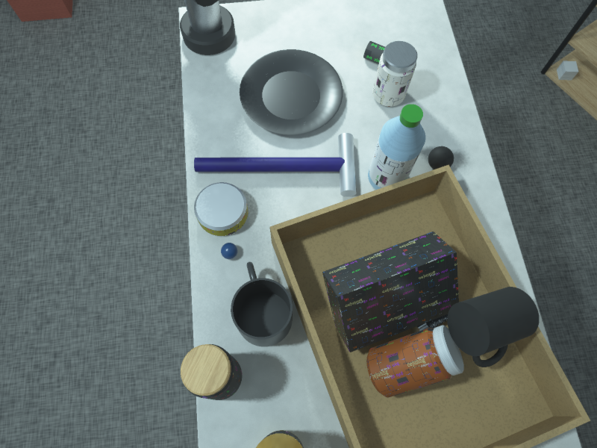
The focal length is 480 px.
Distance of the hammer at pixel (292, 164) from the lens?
Approximately 81 cm

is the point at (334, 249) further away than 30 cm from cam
Yes

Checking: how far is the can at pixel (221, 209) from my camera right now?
Approximately 77 cm

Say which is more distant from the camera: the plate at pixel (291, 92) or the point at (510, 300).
The plate at pixel (291, 92)

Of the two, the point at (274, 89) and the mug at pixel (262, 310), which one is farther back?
The point at (274, 89)

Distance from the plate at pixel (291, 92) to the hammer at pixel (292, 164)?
Approximately 16 cm

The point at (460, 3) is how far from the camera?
Approximately 215 cm

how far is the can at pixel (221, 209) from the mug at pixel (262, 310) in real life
Approximately 17 cm

